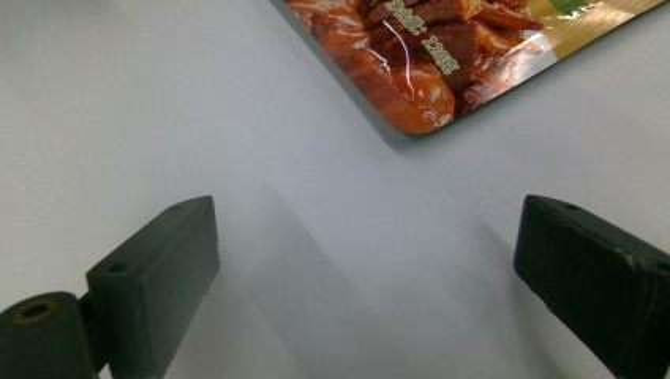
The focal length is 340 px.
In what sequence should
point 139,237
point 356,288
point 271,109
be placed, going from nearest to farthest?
point 139,237 < point 356,288 < point 271,109

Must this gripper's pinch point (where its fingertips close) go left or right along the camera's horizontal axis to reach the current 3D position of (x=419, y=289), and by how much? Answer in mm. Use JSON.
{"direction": "right", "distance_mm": 17}

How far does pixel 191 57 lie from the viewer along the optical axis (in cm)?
15.9

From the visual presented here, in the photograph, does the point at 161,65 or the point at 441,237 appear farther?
the point at 161,65

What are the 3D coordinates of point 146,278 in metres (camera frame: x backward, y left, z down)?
(-0.061, 0.033, 0.016)

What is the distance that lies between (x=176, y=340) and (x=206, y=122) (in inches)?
3.67

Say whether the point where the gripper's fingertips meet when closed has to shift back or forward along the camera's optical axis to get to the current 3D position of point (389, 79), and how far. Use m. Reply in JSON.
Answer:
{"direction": "forward", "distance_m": 0.021}

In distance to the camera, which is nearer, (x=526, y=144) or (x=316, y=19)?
(x=526, y=144)

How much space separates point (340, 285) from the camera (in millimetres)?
107

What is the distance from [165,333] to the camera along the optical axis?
2.63 inches

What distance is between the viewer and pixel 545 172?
0.389ft

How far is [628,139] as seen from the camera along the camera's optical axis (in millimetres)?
122

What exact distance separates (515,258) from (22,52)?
242 mm

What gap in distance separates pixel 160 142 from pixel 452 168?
114 mm

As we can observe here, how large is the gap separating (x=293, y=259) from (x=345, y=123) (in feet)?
0.18

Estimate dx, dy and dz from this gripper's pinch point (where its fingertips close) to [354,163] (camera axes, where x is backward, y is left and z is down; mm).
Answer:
(-13, 1, -18)

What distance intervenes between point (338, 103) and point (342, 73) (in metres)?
0.01

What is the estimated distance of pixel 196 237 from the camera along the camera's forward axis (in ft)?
0.27

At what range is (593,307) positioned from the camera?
68 millimetres

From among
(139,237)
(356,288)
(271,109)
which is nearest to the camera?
(139,237)

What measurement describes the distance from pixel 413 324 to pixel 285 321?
0.04m

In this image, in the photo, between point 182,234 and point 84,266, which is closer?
point 182,234

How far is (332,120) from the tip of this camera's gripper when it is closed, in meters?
0.04

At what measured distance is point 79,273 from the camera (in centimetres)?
11.6

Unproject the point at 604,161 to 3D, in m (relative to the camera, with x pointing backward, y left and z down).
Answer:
(-0.119, -0.095, -0.010)

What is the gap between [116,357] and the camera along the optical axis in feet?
0.20

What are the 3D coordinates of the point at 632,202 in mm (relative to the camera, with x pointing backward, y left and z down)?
(-112, -98, 4)
